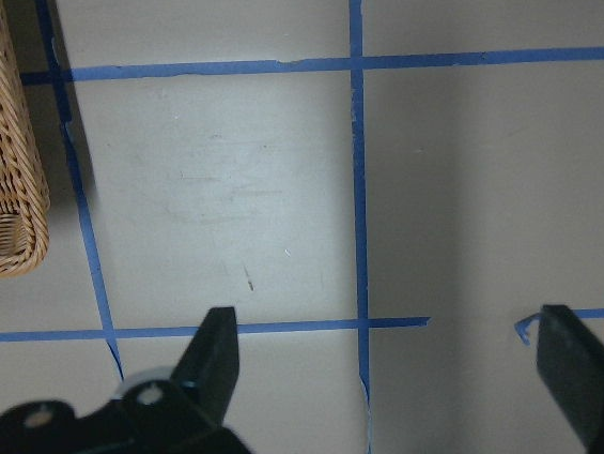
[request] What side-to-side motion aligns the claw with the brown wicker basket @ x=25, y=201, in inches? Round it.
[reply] Something like 10 in to the left.
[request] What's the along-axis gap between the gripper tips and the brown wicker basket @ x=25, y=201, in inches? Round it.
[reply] Close to 8 in.
